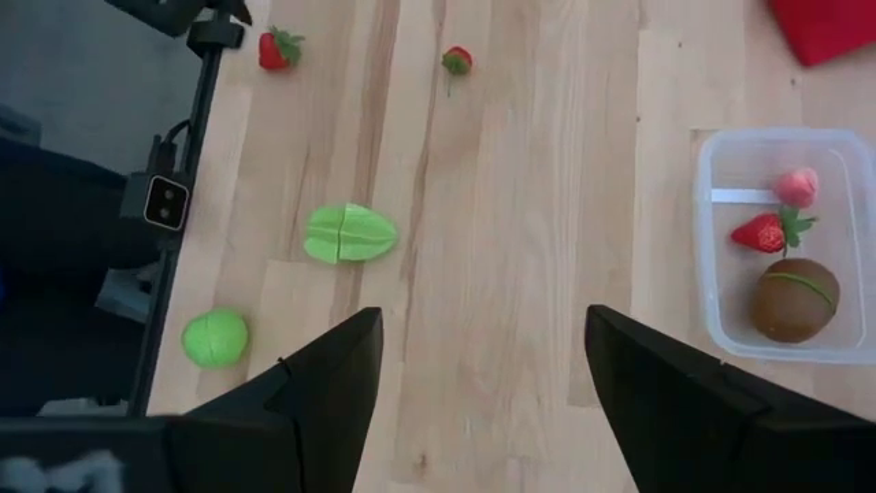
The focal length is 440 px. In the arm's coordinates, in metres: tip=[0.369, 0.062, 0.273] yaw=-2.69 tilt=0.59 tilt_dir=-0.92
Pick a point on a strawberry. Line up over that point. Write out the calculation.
Strawberry: pixel (764, 232)
Where the gripper would land: (493, 342)
Error right in the image ≈ 0.213 m
Error up in the image ≈ 0.084 m
Image right, in the arm's axes = (cos(yaw), sin(yaw)) = (cos(-2.69), sin(-2.69)) = (-0.900, -0.436)
Image up, in the arm's axes = (-sin(yaw), cos(yaw)) = (0.436, -0.900)
Move = error right × image right + error up × image up = 0.213 × (-0.900, -0.436) + 0.084 × (0.436, -0.900) = (-0.155, -0.168) m
Goal = tip + move = (0.369, 0.062) + (-0.155, -0.168) = (0.214, -0.106) m
Distance to move = √((-0.155)² + (-0.168)²) = 0.229 m
Lined up already (within 0.02 m)? 0.229 ≥ 0.02, so no
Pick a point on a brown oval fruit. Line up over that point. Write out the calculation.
Brown oval fruit: pixel (793, 301)
Where the gripper would land: (493, 342)
Error right in the image ≈ 0.215 m
Error up in the image ≈ 0.027 m
Image right, in the arm's axes = (cos(yaw), sin(yaw)) = (cos(-2.69), sin(-2.69)) = (-0.900, -0.436)
Image up, in the arm's axes = (-sin(yaw), cos(yaw)) = (0.436, -0.900)
Move = error right × image right + error up × image up = 0.215 × (-0.900, -0.436) + 0.027 × (0.436, -0.900) = (-0.182, -0.118) m
Goal = tip + move = (0.369, 0.062) + (-0.182, -0.118) = (0.187, -0.056) m
Distance to move = √((-0.182)² + (-0.118)²) = 0.217 m
Lined up already (within 0.02 m)? 0.217 ≥ 0.02, so no
